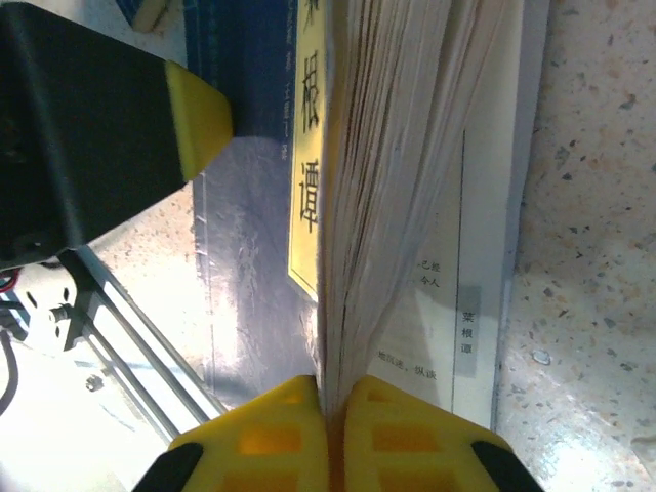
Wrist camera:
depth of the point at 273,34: 135 mm
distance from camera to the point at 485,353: 127 mm
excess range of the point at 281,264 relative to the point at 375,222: 77 mm
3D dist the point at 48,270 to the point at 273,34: 222 mm
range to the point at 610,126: 100 mm
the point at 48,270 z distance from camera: 258 mm
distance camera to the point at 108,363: 257 mm
